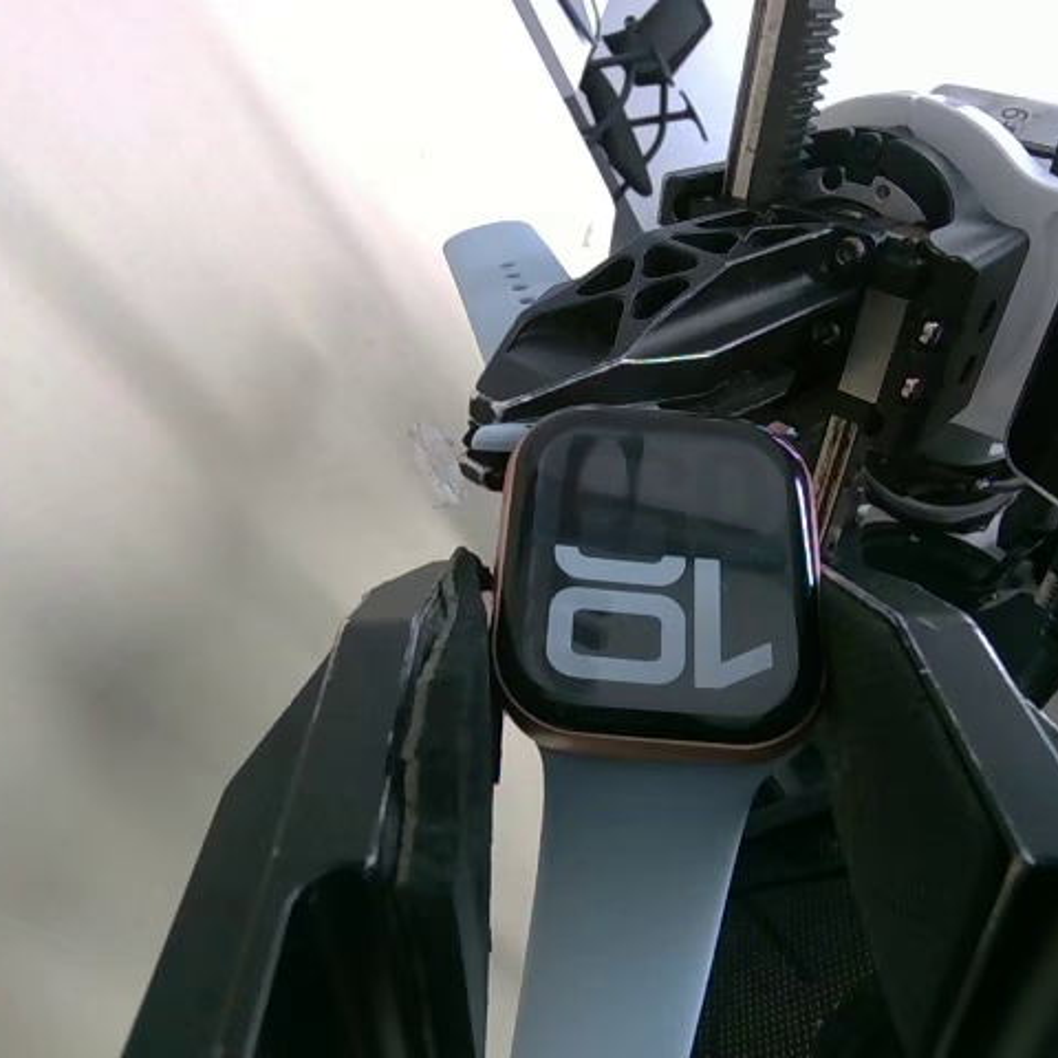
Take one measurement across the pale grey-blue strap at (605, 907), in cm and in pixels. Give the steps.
Actual size ≈ 2.1 cm
Endpoints: (533, 899), (719, 920)
Apparent size = √((719 − 533)² + (920 − 899)²) = 187 px
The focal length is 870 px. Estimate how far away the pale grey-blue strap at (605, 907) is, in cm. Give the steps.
Depth = focal length × actual size / apparent size = 870 × 2.1 / 187 = 9.8 cm
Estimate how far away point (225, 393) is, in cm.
17.7
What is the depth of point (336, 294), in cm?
22.8
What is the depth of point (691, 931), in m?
0.094
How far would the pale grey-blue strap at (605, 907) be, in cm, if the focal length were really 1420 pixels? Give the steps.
Depth = focal length × actual size / apparent size = 1420 × 2.1 / 187 = 15.9 cm
